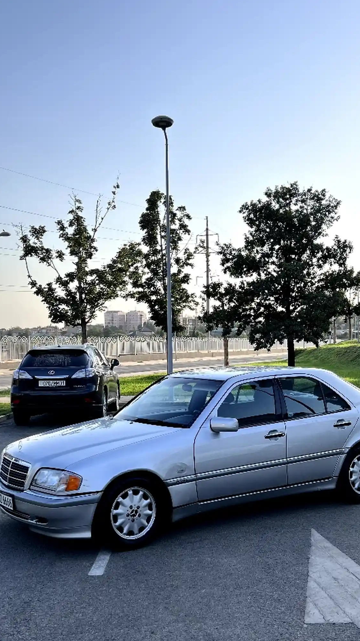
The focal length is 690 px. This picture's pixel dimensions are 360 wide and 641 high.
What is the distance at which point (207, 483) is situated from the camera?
6.11 m

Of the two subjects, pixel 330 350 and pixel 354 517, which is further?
pixel 330 350

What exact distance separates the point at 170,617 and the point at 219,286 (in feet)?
61.2

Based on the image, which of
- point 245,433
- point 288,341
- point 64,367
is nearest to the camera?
point 245,433

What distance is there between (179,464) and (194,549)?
0.72m

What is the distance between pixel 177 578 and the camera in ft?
16.3

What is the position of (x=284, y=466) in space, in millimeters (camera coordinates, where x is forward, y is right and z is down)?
(6614, 1016, 1412)

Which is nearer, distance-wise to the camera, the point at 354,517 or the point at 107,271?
the point at 354,517

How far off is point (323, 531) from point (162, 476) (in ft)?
5.38

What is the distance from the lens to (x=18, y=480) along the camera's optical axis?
5.85 meters

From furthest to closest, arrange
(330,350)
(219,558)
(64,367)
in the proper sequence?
(330,350), (64,367), (219,558)

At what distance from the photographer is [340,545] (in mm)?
5757

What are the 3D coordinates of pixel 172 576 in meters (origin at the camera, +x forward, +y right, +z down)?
(5.03, -0.06, 1.89)

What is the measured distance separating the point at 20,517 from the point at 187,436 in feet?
5.18

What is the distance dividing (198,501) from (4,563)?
5.63 ft

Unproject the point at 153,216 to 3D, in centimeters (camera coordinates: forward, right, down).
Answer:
(2845, -106, -419)

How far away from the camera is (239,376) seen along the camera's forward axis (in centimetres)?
689

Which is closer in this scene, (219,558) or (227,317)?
(219,558)

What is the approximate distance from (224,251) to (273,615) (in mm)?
19180

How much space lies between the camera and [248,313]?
22.1 meters

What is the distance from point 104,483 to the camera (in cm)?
551

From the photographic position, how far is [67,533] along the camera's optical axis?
18.0 feet

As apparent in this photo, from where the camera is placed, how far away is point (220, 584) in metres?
4.83
